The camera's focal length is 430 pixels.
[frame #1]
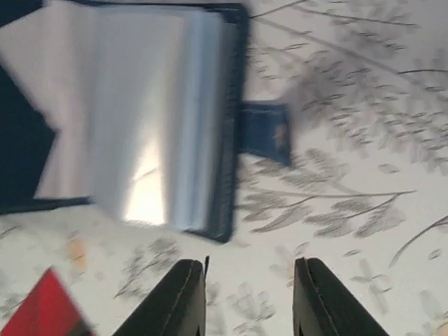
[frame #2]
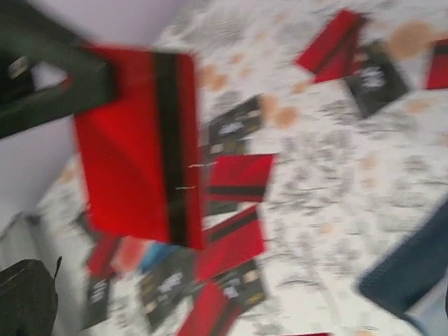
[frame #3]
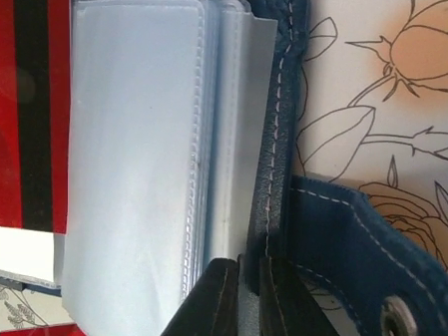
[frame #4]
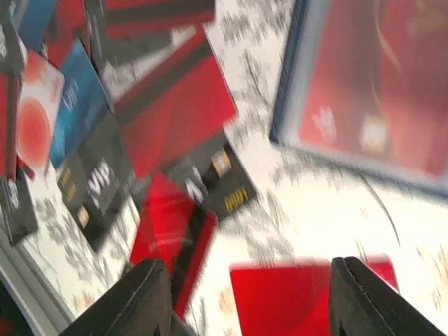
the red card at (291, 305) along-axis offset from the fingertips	7 cm
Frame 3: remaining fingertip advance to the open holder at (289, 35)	2 cm
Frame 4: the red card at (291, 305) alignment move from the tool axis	2 cm right, 9 cm down
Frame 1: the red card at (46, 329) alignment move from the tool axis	13 cm left, 15 cm down
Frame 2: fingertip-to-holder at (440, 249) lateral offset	11 cm right
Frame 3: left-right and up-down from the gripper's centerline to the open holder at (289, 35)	1 cm right, 5 cm up
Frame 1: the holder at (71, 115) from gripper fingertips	14 cm
